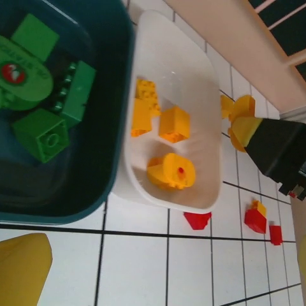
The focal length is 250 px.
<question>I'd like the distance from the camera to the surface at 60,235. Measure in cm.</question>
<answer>The depth is 24 cm.</answer>
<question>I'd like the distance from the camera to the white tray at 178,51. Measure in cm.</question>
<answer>The depth is 37 cm.</answer>
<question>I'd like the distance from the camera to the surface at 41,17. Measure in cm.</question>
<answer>The depth is 27 cm.</answer>
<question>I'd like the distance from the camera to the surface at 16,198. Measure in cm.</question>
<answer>The depth is 22 cm.</answer>
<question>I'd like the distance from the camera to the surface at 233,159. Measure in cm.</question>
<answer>The depth is 50 cm.</answer>
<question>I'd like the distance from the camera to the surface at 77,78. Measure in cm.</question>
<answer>The depth is 25 cm.</answer>
